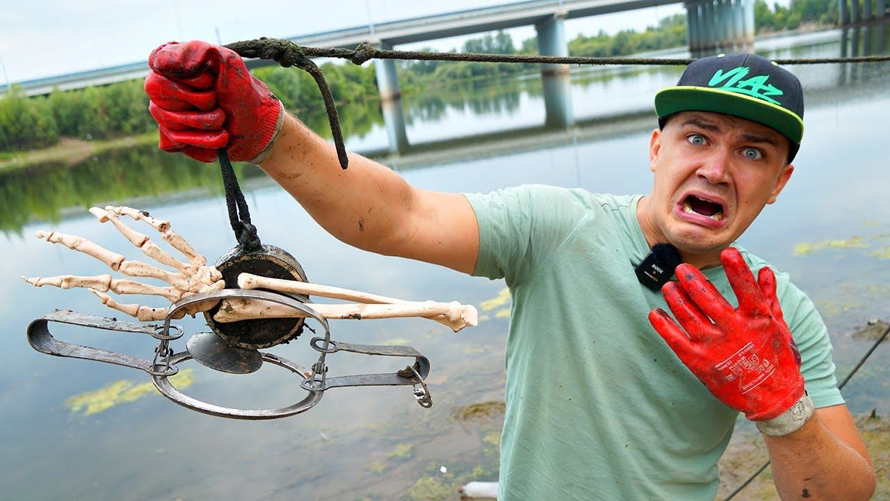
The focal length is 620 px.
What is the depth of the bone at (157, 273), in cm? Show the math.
Edge pixels: (120, 265), (189, 283)
Real size: about 6.5 cm
Apparent size = sqrt((189 - 120)^2 + (283 - 265)^2) = 71 px
Depth = focal length * real size / apparent size = 620 * 6.5 / 71 = 56.8 cm
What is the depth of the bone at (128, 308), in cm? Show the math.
Edge pixels: (88, 290), (169, 309)
Real size: about 7.9 cm
Apparent size = sqrt((169 - 88)^2 + (309 - 290)^2) = 83 px
Depth = focal length * real size / apparent size = 620 * 7.9 / 83 = 59.0 cm
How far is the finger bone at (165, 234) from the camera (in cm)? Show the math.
Edge pixels: (123, 206), (193, 273)
Real size: about 9.0 cm
Apparent size = sqrt((193 - 123)^2 + (273 - 206)^2) = 97 px
Depth = focal length * real size / apparent size = 620 * 9.0 / 97 = 57.5 cm
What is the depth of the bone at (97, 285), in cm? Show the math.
Edge pixels: (25, 278), (182, 296)
Real size: about 14.6 cm
Apparent size = sqrt((182 - 25)^2 + (296 - 278)^2) = 158 px
Depth = focal length * real size / apparent size = 620 * 14.6 / 158 = 57.3 cm
